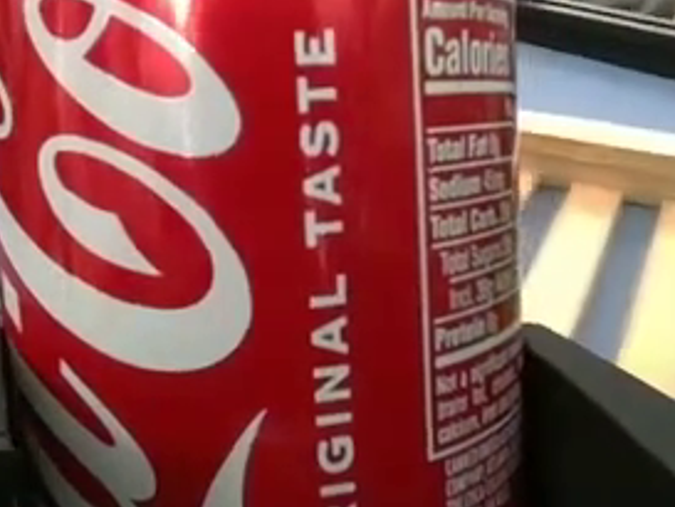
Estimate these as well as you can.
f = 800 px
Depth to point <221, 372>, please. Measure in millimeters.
Roughly 71 mm.

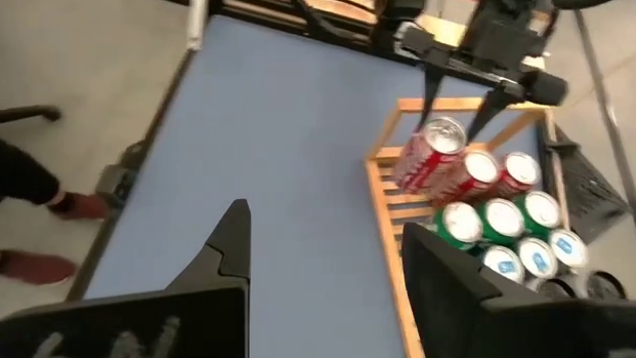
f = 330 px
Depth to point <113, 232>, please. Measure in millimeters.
Roughly 481 mm.

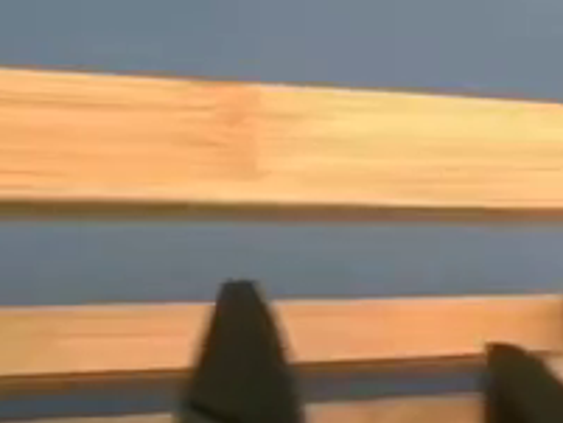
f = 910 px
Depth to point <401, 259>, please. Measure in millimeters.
Roughly 320 mm.

